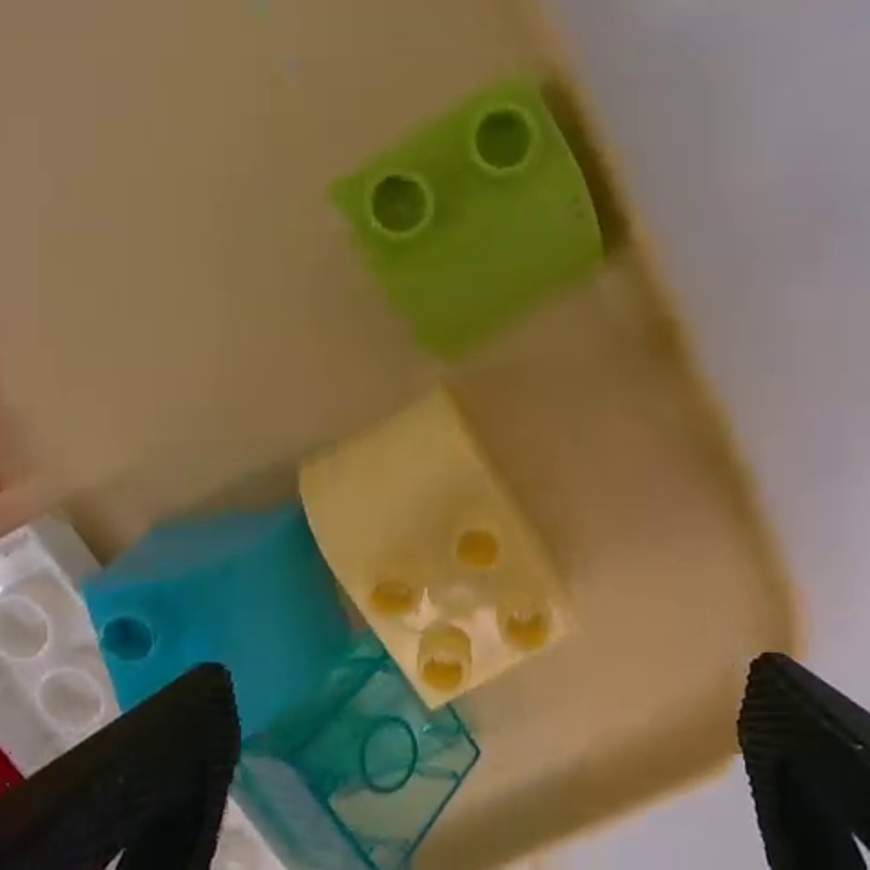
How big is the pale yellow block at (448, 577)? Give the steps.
True size ~ 5.0 cm
Edge pixels: (363, 435), (505, 671)
Size in pixels = sqrt((505 - 363)**2 + (671 - 435)**2) = 275 px
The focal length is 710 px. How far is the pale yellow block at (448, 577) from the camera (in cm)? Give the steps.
Depth = focal length * true size / size in pixels = 710 * 5.0 / 275 = 12.9 cm
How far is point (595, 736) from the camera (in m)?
0.15
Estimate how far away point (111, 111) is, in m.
0.12
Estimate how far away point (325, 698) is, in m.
0.14
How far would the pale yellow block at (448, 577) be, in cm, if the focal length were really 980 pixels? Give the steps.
Depth = focal length * true size / size in pixels = 980 * 5.0 / 275 = 17.8 cm
